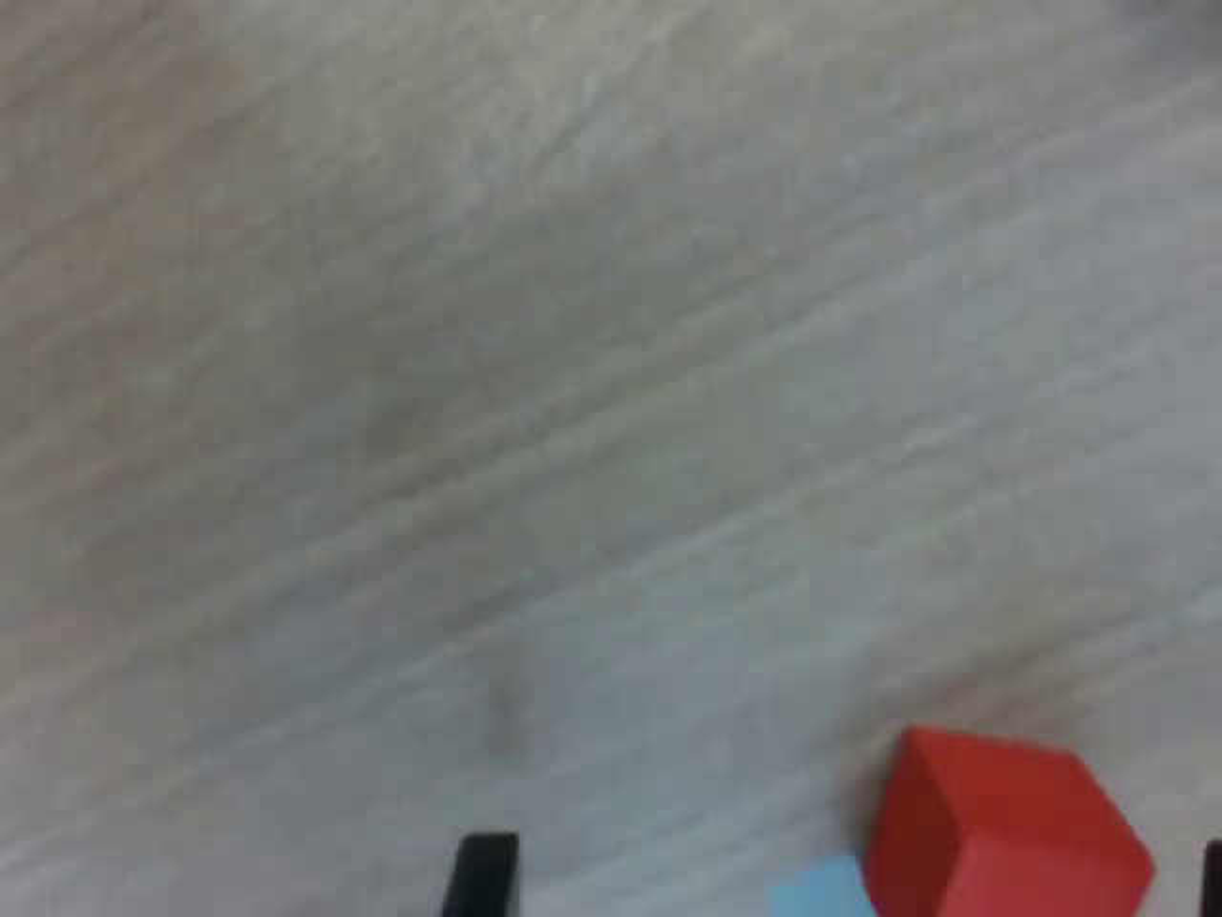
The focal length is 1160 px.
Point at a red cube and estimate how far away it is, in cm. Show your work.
Location: (995, 830)
Endpoints: (877, 822), (1125, 822)
Size in the image = 1125 - 877 = 248 px
Real size ≈ 3.2 cm
Distance from the camera = focal length × real size / size in the image = 1160 × 3.2 / 248 = 15.0 cm
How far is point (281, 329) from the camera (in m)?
0.142
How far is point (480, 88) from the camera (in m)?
0.134
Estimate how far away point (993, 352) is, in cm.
14.6
